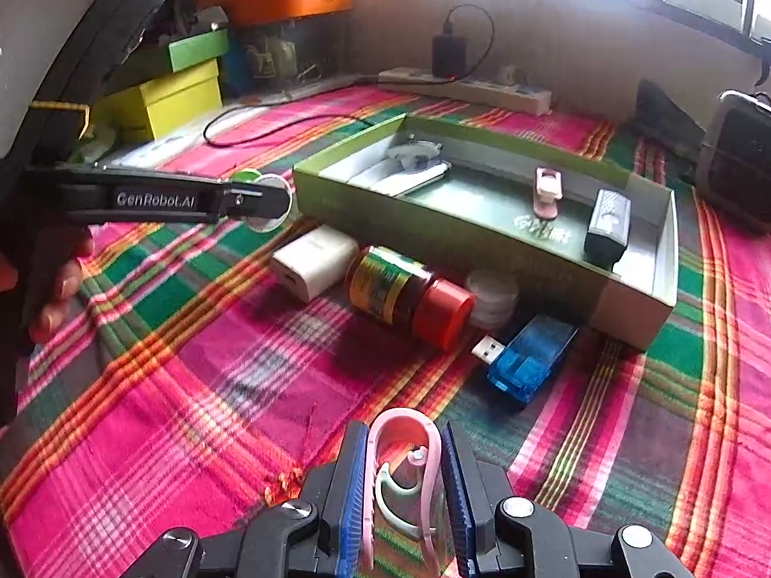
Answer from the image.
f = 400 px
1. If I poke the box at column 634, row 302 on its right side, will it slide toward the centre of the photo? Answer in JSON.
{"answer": "yes"}
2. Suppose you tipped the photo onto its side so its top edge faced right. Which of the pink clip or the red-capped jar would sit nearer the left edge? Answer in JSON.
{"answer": "the pink clip"}
